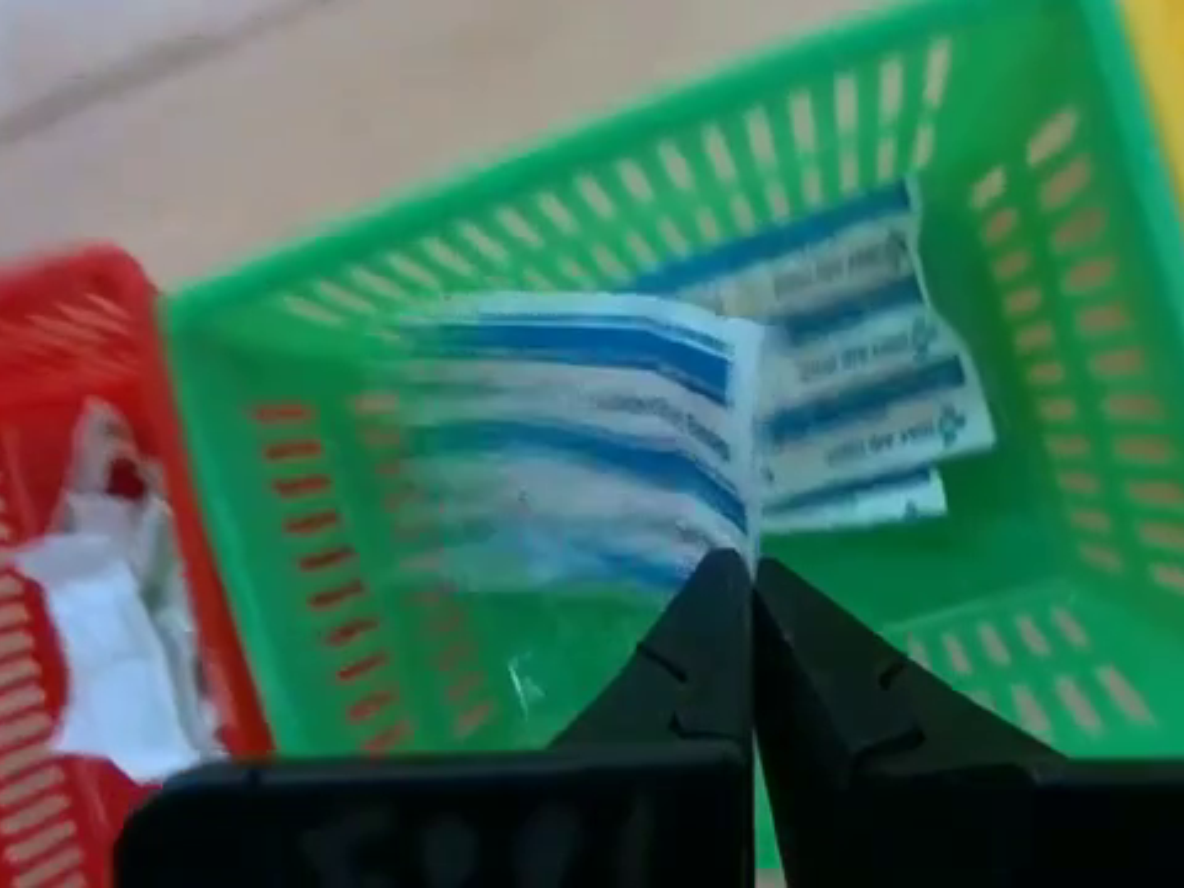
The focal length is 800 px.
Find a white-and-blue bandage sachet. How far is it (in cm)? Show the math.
Position in the image: (580, 393)
Edge pixels: (571, 589), (578, 295)
Size in pixels = sqrt((578 - 571)**2 + (589 - 295)**2) = 294 px
Real size ~ 6.1 cm
Depth = focal length * real size / size in pixels = 800 * 6.1 / 294 = 16.6 cm
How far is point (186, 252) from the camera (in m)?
0.192
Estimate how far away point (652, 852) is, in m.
0.036
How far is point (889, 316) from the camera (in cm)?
15.3
